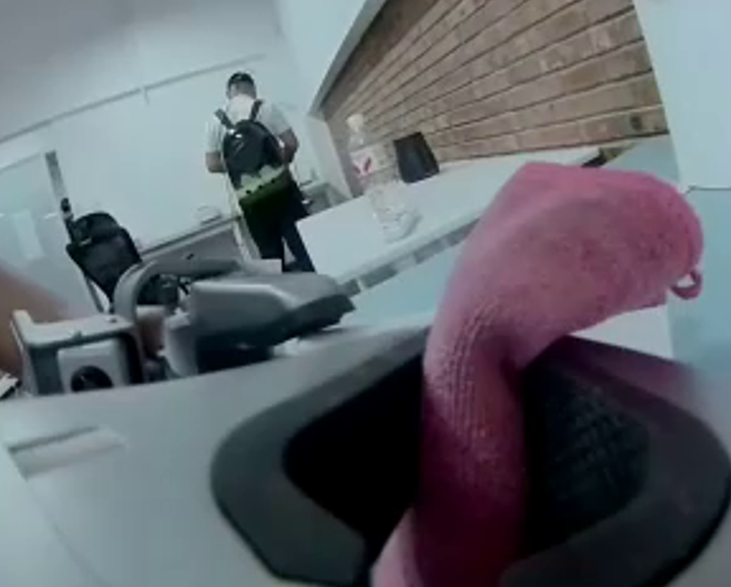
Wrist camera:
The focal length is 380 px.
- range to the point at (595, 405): 70 millimetres
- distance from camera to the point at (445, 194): 828 millimetres
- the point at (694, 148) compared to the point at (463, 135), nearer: The point at (694, 148)
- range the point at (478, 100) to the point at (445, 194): 415 millimetres
